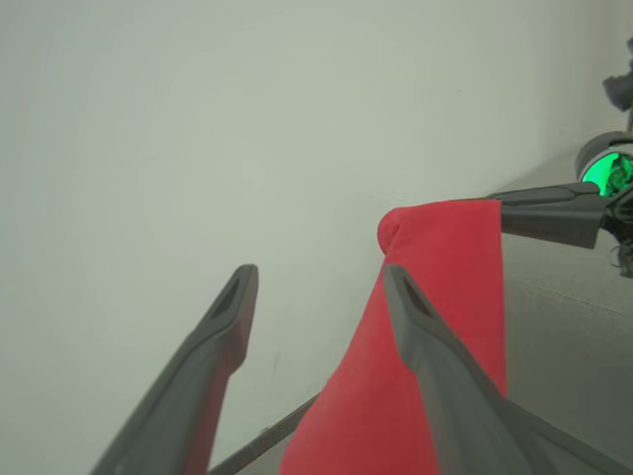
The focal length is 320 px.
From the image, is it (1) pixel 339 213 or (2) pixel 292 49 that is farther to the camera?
(1) pixel 339 213

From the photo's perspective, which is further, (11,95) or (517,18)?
(517,18)

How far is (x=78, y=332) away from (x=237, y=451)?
0.386 meters

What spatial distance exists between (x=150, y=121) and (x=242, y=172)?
0.137 m

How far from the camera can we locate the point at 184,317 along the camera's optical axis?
1.647ft

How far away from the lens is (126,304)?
453 millimetres

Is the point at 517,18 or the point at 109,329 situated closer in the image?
the point at 109,329

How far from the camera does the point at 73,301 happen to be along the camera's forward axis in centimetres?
41.7

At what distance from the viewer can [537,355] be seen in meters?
0.462

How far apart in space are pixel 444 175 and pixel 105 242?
668mm

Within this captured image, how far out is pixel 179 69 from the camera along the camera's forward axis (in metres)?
0.403

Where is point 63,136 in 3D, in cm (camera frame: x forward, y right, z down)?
(36.3, -28.8, -11.5)

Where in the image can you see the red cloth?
(461, 286)

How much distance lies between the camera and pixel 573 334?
1.372 ft

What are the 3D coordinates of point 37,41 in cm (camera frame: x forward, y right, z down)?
(32.4, -29.3, -20.6)

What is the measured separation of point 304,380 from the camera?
679mm

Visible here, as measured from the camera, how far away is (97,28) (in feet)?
1.139

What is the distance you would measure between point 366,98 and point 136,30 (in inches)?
14.23
